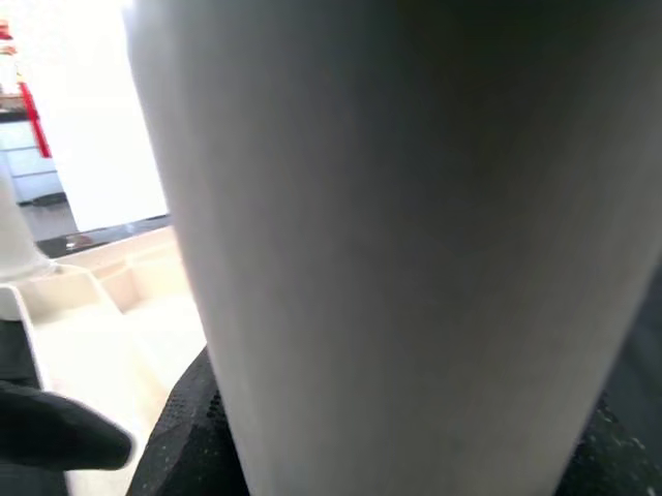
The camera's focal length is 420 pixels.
Measure the surface at (x=243, y=299) to the surface at (x=65, y=262), straight line. In inches, please. -> 17.1 in
I need to know if the surface at (x=89, y=467) is closer than 4.7 in to the camera. Reply YES or NO. -> NO
How far off is the surface at (x=203, y=464) from whoever took this picture, in inches? -> 2.4 in
Is the surface at (x=65, y=262) nearer to the point the photo was taken from than the surface at (x=237, y=297)? Reply YES or NO. -> NO
Could you tell me how far apart the surface at (x=109, y=271) and the surface at (x=577, y=469) really are, in inches? -> 17.5 in
